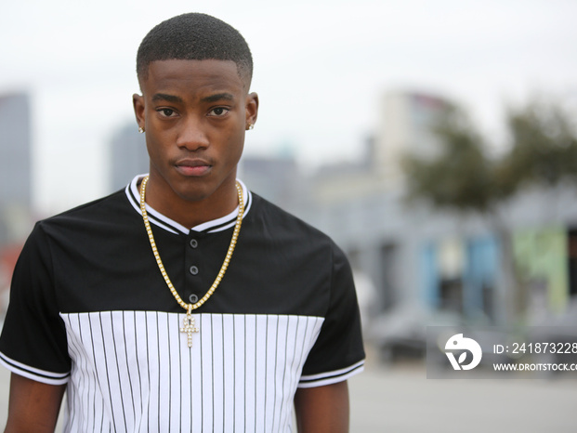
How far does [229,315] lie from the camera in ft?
6.97

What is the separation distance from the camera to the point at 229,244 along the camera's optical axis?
222 cm

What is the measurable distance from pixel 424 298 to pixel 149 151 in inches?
1260

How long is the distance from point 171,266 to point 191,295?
103 millimetres

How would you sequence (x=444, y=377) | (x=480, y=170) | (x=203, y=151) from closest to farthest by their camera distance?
1. (x=203, y=151)
2. (x=444, y=377)
3. (x=480, y=170)

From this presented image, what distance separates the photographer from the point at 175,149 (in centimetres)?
201

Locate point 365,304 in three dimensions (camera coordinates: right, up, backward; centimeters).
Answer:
(239, -272, -2629)

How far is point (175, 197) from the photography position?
2.15 meters

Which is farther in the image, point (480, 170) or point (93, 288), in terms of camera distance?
point (480, 170)

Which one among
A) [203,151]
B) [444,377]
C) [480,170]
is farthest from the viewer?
[480,170]

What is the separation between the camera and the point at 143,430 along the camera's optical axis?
202cm

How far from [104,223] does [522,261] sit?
1035 inches

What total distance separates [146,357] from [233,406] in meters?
0.25

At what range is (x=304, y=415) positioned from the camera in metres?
2.28

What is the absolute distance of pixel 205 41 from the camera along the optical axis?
2.04 meters

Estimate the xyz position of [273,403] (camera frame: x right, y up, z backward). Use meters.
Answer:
(-0.04, -0.47, -2.14)

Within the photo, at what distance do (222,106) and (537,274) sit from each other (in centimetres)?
2601

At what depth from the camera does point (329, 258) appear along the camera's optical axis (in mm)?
2292

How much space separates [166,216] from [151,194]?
0.07 meters

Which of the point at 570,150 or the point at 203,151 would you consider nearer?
the point at 203,151

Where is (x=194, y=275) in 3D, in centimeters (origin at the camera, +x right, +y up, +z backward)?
(-24, -15, -214)

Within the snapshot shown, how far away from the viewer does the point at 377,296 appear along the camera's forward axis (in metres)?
36.8
